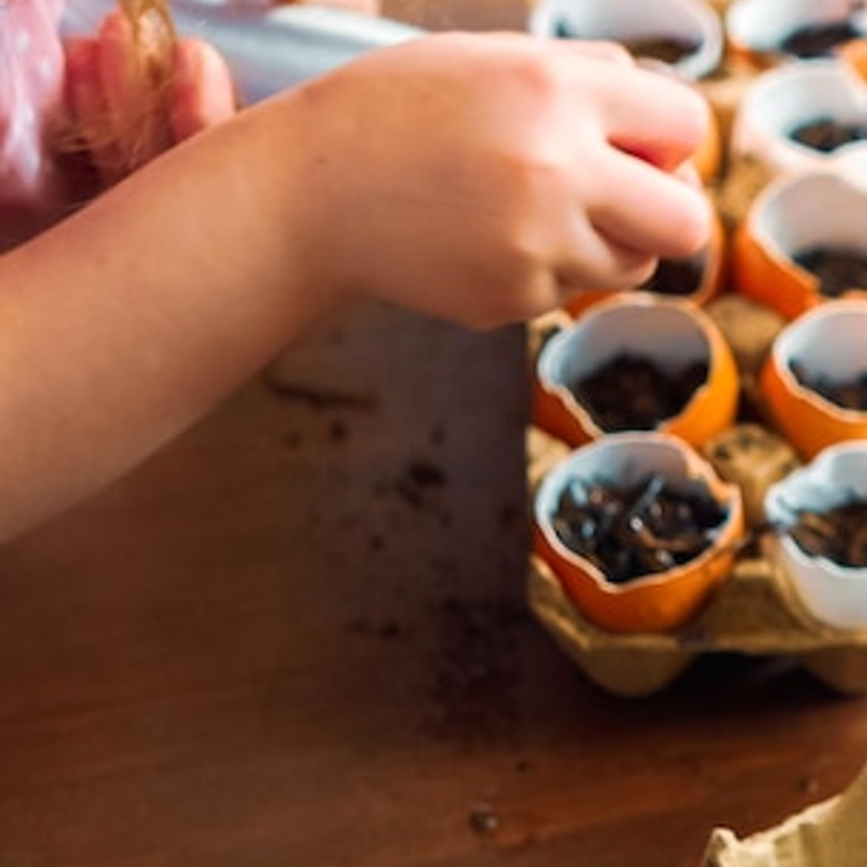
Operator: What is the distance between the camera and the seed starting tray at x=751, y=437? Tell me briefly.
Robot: Roughly 77.1 cm from the viewpoint.
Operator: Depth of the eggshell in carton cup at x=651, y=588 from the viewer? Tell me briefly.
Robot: 72.8 cm, roughly.
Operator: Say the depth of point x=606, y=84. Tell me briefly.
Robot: It's 72.0 cm away.
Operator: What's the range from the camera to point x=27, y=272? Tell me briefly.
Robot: Around 70.3 cm.
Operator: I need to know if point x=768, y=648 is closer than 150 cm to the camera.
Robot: yes
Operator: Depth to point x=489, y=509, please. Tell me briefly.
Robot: Point x=489, y=509 sits about 79.6 cm away.
